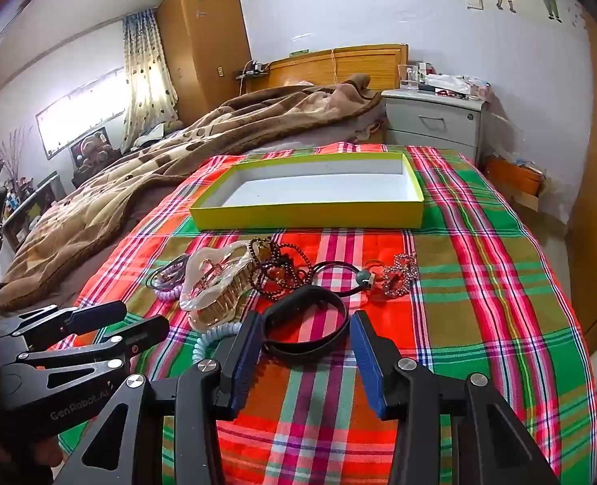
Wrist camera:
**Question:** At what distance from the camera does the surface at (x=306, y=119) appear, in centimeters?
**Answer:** ~76.5 centimeters

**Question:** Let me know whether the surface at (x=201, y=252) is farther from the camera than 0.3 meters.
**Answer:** nope

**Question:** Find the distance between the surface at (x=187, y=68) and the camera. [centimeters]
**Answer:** ~163.9 centimeters

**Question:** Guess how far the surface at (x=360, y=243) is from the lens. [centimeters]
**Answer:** ~24.2 centimeters

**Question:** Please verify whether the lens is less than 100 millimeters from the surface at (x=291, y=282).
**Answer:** nope

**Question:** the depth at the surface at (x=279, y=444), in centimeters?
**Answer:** ~11.0 centimeters

